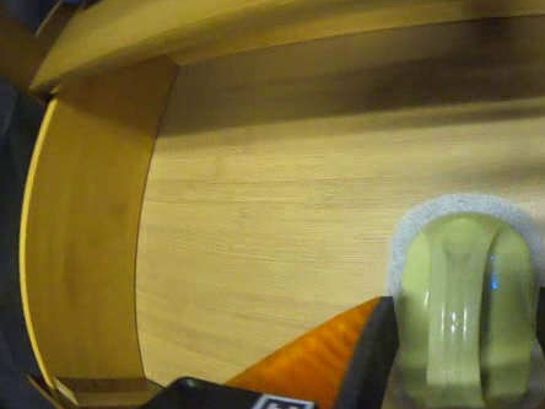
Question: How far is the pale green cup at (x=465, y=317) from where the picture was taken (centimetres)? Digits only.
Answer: 12.8

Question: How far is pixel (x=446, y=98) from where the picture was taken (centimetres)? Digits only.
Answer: 20.9

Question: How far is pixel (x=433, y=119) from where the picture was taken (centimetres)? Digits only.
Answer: 21.0

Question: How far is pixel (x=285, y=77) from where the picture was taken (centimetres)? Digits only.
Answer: 28.3

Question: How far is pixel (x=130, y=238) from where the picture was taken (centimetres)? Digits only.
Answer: 31.3

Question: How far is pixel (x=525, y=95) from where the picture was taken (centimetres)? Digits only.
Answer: 18.3

